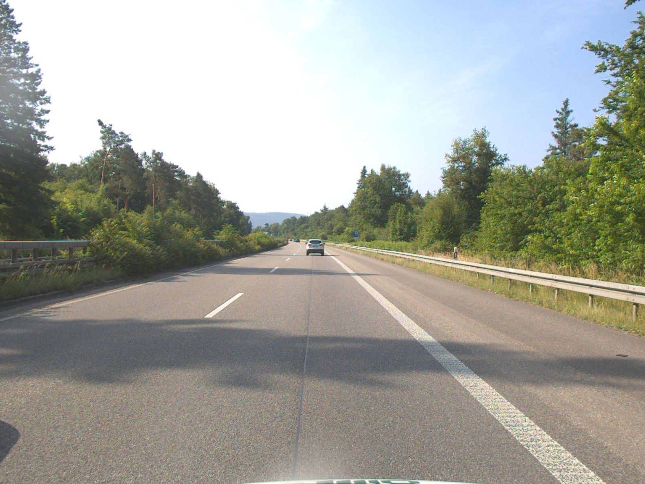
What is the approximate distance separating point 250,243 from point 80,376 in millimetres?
68012

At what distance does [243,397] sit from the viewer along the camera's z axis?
6239 mm

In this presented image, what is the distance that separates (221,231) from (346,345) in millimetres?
48137

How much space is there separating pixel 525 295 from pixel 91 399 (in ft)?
44.4

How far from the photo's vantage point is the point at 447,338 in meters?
10.2

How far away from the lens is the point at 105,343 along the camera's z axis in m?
9.41

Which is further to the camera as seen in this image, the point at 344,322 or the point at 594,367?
the point at 344,322

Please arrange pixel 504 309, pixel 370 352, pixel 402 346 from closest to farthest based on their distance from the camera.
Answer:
pixel 370 352
pixel 402 346
pixel 504 309

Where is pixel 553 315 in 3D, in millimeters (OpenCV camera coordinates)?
(4845, 1460, 13582)

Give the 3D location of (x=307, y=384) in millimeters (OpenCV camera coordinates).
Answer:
(-155, 1422, 6830)

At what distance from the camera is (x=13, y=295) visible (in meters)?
14.7

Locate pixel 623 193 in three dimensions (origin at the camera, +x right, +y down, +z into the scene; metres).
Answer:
(7.79, -1.19, 16.70)

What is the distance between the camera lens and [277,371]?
24.6 feet

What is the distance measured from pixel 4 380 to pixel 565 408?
5.67 meters

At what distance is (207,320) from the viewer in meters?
11.9

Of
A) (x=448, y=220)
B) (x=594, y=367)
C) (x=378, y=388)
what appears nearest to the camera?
(x=378, y=388)

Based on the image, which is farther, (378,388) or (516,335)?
(516,335)

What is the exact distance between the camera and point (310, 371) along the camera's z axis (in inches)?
294

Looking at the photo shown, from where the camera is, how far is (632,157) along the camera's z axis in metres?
19.8

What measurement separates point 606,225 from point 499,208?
34.3 ft

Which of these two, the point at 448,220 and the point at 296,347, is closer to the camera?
the point at 296,347

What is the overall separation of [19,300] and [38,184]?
214 feet

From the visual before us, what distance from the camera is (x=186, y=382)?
690cm
